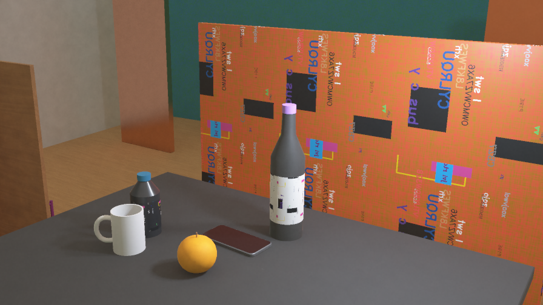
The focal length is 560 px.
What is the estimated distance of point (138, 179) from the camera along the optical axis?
4.003 feet

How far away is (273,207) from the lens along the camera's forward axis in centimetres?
122.6

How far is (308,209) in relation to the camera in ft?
4.615

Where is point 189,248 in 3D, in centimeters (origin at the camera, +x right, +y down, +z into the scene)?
(-15.7, 18.3, 106.4)

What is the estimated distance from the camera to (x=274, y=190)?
1.213 meters

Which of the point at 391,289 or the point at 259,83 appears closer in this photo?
the point at 391,289

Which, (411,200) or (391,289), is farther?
(411,200)

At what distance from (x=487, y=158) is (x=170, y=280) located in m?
0.775

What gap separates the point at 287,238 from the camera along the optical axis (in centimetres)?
123.3

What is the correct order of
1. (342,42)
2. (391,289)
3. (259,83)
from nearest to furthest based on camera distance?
(391,289) < (342,42) < (259,83)

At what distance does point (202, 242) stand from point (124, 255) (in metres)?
0.197

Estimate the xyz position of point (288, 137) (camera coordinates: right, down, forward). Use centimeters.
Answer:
(3.5, -3.2, 118.5)

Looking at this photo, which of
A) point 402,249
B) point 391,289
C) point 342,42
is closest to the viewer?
point 391,289

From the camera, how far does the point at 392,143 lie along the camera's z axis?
1430 mm

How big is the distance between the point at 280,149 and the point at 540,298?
0.722 m

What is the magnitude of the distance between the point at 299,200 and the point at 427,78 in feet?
1.441

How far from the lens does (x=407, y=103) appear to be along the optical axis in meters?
1.382

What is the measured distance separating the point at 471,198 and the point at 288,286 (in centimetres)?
56.1

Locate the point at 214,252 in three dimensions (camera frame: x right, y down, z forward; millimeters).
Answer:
(-110, 194, 1085)

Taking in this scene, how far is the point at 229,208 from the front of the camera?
1.407 metres

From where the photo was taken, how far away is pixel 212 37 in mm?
1665

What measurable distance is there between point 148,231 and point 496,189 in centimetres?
81.2
